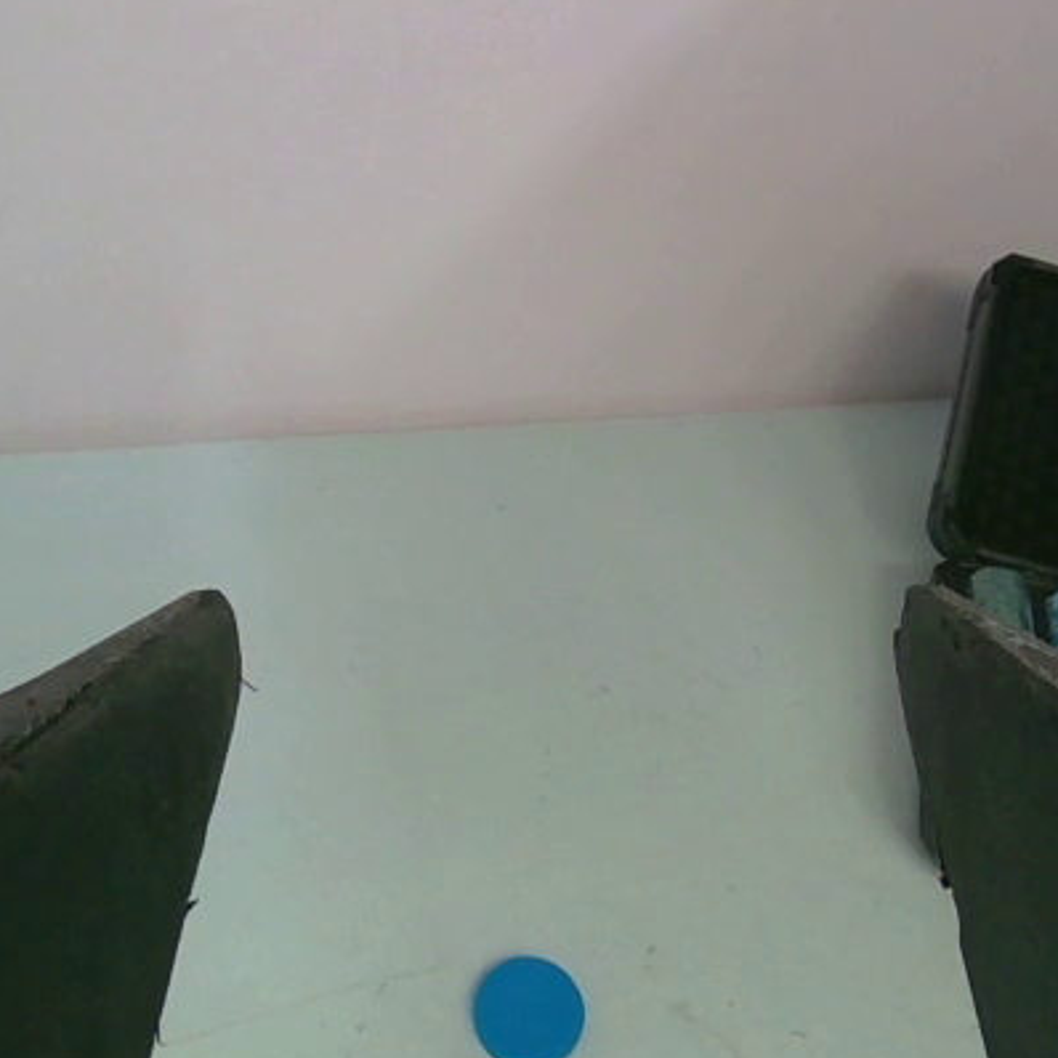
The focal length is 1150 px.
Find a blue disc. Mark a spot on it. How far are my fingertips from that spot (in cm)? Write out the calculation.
Where the fingertips would meet: at (565, 617), depth ≈ 14.9 cm
Blue disc: at (527, 1014), depth ≈ 51.0 cm
Forward = object depth − fingertip depth = 51.0 − 14.9 = 36.1 cm
Right of the fingertips ≈ -2.1 cm
Down from the fingertips ≈ 22.1 cm
Straight-line distance = √(forward² + right² + down²) = √(36.1² + (-2.1)² + 22.1²) = 42.4 cm
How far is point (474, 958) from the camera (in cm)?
52.9
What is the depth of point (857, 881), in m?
0.59
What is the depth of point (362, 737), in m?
0.61
